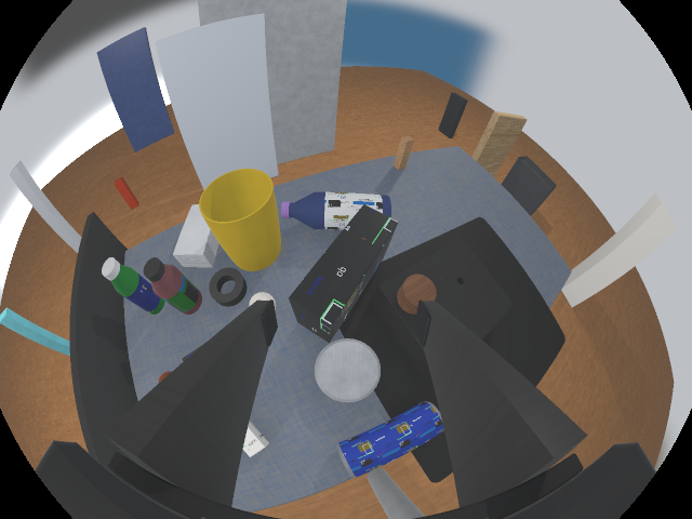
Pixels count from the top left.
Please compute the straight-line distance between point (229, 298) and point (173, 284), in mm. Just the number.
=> 90
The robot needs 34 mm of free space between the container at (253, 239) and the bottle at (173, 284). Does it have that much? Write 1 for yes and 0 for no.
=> 1
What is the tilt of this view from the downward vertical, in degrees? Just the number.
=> 31
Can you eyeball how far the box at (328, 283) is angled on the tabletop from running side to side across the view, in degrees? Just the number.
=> 59
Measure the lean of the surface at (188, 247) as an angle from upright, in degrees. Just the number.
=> 90
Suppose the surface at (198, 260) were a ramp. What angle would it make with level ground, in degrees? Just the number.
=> 89
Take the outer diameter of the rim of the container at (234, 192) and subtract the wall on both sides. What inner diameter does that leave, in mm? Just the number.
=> 101
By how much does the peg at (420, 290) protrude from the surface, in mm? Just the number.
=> 27
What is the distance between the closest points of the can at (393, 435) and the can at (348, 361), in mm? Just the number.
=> 43
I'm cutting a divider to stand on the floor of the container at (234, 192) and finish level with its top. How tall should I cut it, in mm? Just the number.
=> 130
